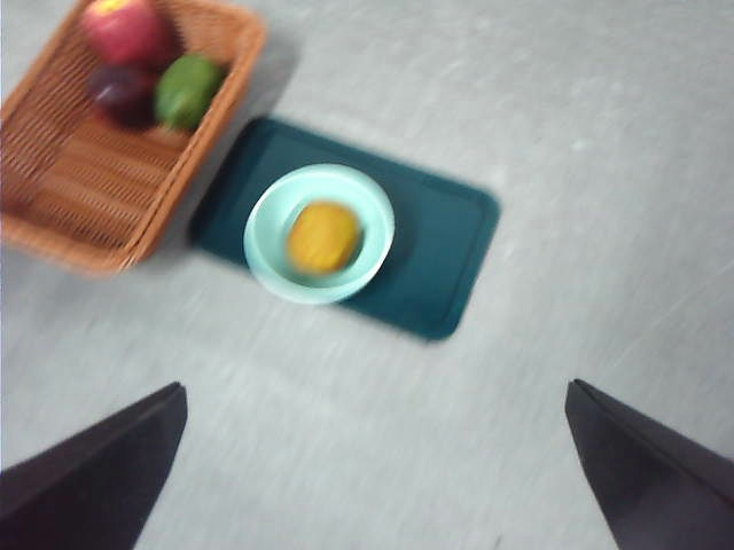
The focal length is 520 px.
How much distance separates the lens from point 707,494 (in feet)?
0.252

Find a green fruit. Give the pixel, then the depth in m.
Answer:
(186,91), 0.477 m

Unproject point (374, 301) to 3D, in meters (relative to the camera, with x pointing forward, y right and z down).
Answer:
(0.468, -0.002, 0.026)

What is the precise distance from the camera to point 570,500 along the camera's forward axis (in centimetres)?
41.3

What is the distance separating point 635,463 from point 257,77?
0.548 m

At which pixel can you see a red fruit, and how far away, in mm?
(120, 28), 484 mm

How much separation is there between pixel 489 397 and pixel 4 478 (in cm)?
39.8

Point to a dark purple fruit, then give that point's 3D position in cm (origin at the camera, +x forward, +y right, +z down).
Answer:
(120, 93), at (47.2, -23.2, -16.4)

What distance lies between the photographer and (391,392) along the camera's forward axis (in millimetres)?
444

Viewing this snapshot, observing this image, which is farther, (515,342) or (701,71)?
(701,71)

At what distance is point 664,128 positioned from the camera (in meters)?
0.522

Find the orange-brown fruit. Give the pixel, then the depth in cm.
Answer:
(322, 237), 44.0 cm

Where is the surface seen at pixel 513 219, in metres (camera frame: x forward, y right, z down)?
(0.494, 0.131, -0.052)

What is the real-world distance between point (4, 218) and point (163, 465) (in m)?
0.447

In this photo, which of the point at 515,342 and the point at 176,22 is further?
the point at 176,22

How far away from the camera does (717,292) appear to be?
46.6 centimetres

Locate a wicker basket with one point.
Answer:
(69, 172)

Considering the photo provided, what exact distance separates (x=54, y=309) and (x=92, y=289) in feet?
0.121

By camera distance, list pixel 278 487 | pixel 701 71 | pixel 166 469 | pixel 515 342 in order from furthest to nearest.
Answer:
1. pixel 701 71
2. pixel 515 342
3. pixel 278 487
4. pixel 166 469

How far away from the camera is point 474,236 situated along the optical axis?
0.485m

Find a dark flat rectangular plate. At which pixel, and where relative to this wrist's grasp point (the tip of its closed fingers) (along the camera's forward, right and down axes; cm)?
(442, 245), offset (36.0, 6.1, -5.6)

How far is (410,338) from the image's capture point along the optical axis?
459 mm

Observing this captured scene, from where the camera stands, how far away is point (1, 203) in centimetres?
48.0
